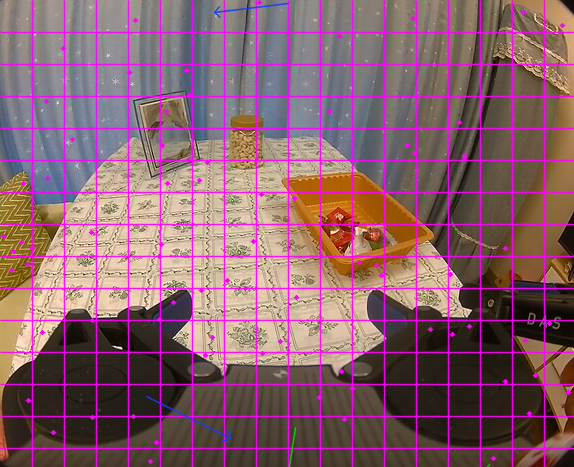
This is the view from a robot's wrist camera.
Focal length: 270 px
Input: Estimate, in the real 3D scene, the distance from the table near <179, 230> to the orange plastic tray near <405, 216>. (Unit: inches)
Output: 18
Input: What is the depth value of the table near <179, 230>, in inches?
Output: 20
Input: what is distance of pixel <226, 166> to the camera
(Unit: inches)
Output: 30
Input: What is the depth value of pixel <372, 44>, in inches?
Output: 35
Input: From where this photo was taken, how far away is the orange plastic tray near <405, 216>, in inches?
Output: 19
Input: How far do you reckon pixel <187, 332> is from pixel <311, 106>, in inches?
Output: 36
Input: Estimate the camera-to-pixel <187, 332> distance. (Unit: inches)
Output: 13
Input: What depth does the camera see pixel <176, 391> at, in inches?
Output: 2
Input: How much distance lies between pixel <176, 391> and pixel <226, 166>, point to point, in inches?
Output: 29
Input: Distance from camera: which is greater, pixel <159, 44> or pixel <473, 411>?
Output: pixel <159, 44>
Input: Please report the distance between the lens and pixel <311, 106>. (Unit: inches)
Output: 38
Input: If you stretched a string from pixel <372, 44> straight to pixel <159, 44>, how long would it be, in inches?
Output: 33
